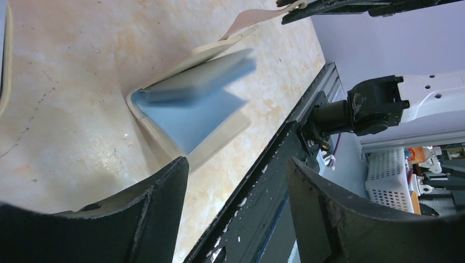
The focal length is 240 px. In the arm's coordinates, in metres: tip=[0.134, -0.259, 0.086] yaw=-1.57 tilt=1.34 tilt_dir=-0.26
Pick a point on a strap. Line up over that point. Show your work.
Strap: pixel (250, 16)
Where the gripper would land: (165, 175)
Error right in the picture ≈ -0.005 m, after correcting for the viewing angle (in raw pixels, the point is right of the landing spot)
Error up in the picture ≈ 0.103 m
Picture right, in the arm's axes = (cos(yaw), sin(yaw)) = (cos(-1.57), sin(-1.57)) = (0.001, -1.000)
Picture up, in the arm's axes = (-sin(yaw), cos(yaw)) = (1.000, 0.001)
Move = error right × picture right + error up × picture up = -0.005 × (0.001, -1.000) + 0.103 × (1.000, 0.001) = (0.103, 0.005) m
New position = tip + move = (0.134, -0.259) + (0.103, 0.005) = (0.237, -0.254) m
Distance to move = √(0.103² + 0.005²) = 0.103 m
Already lined up (within 0.02 m)? 0.103 ≥ 0.02, so no
